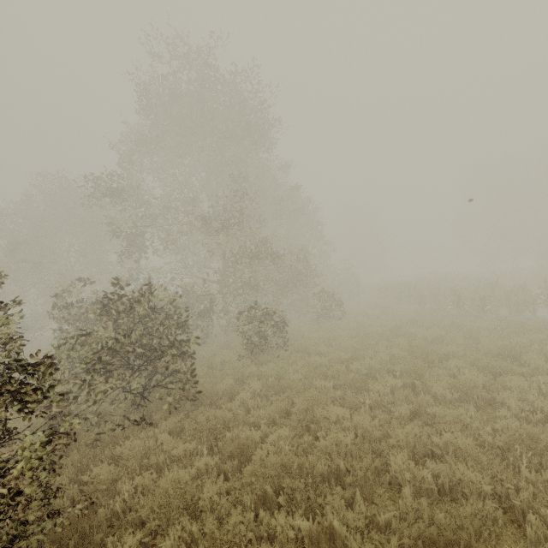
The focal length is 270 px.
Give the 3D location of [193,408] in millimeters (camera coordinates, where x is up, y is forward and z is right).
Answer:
(-3681, 7527, -2223)

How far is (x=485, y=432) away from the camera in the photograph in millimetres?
4684

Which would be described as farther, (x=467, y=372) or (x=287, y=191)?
(x=287, y=191)

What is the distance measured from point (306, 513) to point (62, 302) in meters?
10.9

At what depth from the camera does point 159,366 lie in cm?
696

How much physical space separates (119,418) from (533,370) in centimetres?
1068

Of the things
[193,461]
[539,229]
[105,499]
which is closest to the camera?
[105,499]

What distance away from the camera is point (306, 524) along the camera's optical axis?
341cm

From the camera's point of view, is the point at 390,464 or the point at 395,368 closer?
the point at 390,464

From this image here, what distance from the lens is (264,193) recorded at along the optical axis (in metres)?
20.3

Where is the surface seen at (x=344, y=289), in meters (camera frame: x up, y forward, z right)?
(-1.64, 28.34, 7.31)

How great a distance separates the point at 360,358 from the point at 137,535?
292 inches

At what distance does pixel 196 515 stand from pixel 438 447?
13.2 feet

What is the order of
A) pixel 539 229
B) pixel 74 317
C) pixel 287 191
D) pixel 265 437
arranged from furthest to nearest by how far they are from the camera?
pixel 539 229 → pixel 287 191 → pixel 74 317 → pixel 265 437

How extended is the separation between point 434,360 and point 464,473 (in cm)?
539

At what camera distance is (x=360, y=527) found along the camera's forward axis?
3252 mm

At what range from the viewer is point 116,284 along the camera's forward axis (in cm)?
751

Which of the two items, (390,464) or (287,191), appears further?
(287,191)

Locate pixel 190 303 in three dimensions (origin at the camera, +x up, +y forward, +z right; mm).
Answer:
(-1696, 15727, -4792)

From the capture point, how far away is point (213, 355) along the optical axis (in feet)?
41.8
